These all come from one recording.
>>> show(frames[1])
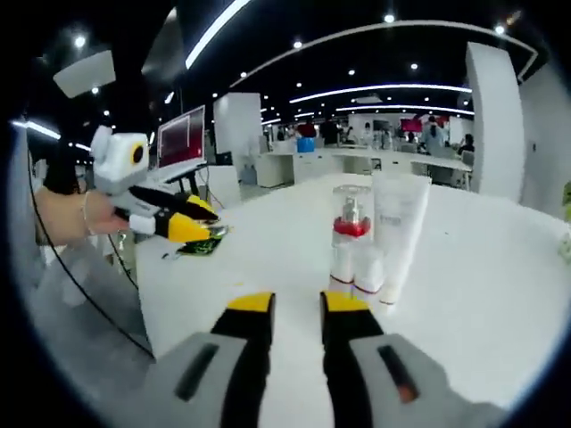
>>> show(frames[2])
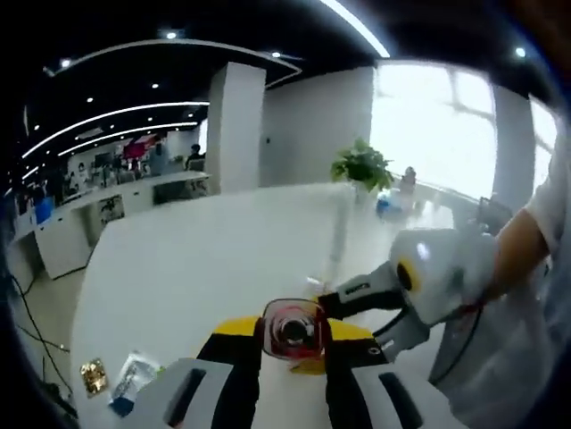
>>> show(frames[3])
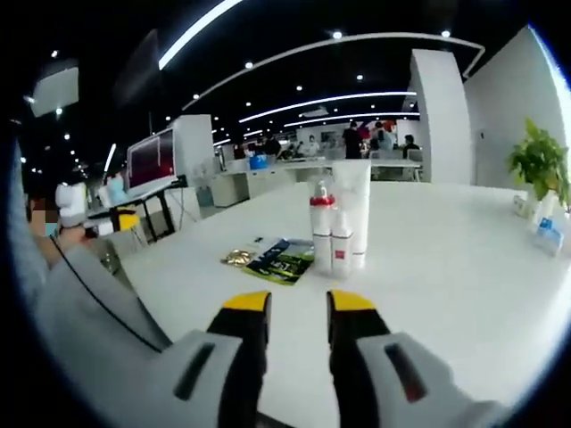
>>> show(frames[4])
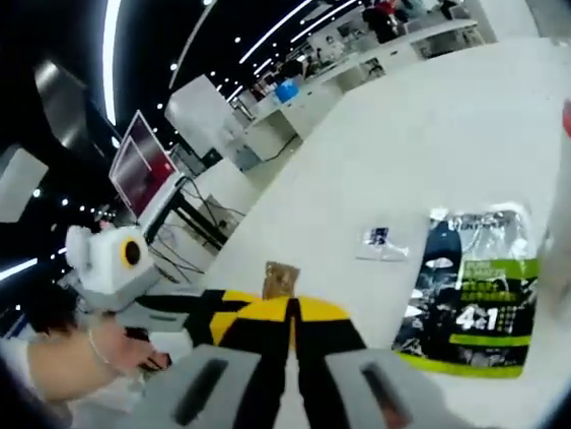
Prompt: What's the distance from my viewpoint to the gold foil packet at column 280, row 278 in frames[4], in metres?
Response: 0.14

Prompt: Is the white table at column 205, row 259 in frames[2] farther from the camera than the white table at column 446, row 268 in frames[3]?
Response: Yes.

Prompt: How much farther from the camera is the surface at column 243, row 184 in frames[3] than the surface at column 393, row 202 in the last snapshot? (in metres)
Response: 3.81

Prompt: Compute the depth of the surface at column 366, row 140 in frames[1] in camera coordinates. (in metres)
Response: 5.18

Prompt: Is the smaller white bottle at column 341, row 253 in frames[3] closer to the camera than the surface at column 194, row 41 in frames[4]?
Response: Yes.

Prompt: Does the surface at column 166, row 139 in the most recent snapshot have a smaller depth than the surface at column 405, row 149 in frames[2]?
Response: No.

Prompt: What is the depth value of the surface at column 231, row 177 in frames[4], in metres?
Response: 2.05

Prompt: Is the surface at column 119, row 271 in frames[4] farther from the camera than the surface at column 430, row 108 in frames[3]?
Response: No.

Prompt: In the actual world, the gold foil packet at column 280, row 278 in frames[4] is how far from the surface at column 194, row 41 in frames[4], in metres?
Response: 4.53

